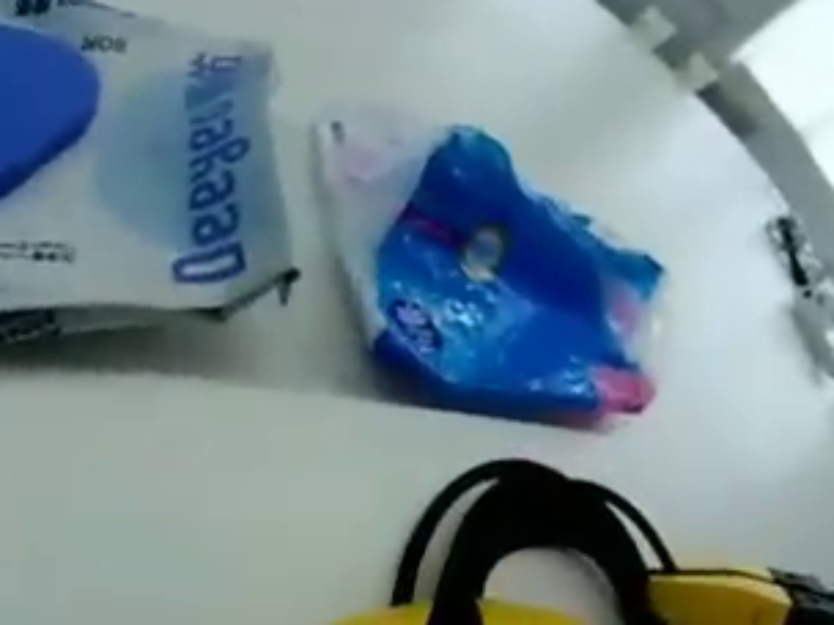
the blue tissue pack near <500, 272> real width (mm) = 80
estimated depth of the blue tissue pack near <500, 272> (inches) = 7.6
